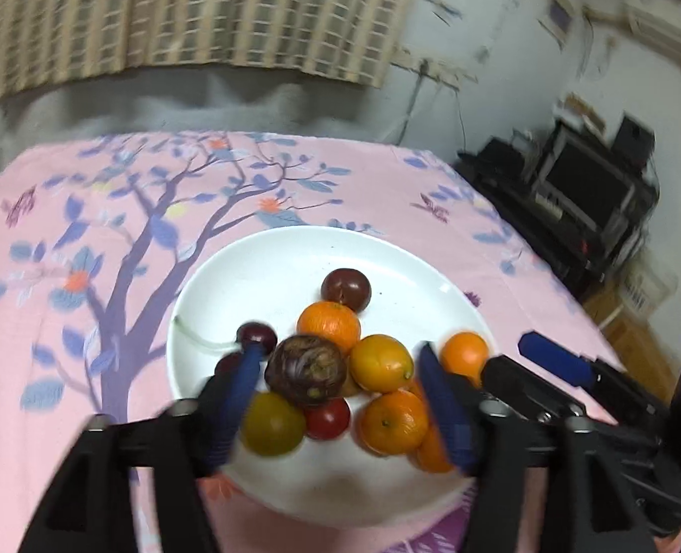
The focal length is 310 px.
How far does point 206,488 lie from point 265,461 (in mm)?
41

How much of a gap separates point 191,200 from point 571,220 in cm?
148.8

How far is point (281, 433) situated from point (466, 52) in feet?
4.342

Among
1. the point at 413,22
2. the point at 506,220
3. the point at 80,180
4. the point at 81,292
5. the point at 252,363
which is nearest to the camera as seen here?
the point at 252,363

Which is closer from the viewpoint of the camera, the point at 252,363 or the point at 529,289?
the point at 252,363

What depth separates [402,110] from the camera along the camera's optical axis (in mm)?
1015

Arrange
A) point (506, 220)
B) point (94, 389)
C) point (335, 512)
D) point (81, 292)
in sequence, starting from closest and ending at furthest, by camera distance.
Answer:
point (335, 512) < point (94, 389) < point (81, 292) < point (506, 220)

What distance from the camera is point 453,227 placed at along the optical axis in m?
0.442

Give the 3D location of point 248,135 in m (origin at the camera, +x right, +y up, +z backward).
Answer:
(-0.158, 0.242, -0.472)

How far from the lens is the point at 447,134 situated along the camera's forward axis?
3.725 ft

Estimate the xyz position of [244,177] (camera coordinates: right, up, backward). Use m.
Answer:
(-0.129, 0.133, -0.385)

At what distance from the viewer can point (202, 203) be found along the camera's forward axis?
31.7cm

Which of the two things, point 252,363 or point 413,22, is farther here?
point 413,22

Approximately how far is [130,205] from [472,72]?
1.272m

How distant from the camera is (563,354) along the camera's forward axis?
0.149 metres

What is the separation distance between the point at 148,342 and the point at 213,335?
0.052m

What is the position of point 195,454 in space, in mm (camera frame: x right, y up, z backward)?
(-36, -44, -61)

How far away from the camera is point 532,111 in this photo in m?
1.139

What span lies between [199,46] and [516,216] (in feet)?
3.835

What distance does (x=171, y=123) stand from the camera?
766 millimetres

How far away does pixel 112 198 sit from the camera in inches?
10.98

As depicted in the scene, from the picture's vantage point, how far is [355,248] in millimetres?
304

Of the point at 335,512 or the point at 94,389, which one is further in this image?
the point at 94,389
